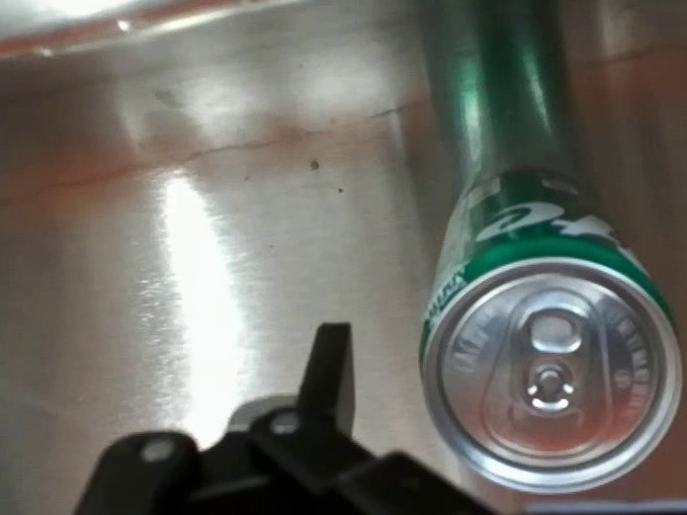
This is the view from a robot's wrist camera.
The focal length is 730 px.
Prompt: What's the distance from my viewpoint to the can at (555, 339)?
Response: about 6.1 inches

